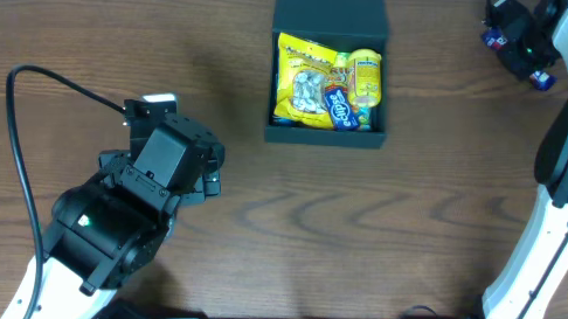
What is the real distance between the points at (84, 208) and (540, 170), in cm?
47.9
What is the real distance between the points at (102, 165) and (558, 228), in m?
0.518
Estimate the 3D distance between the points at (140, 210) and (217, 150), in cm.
16.4
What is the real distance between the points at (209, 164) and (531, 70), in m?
0.570
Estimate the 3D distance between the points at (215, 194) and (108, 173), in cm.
12.8
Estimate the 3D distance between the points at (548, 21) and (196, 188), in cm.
51.7
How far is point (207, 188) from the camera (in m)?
0.637
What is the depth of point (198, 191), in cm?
61.6
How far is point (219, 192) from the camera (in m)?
0.639
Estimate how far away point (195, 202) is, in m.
0.619
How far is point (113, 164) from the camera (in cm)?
60.0
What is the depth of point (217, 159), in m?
0.634
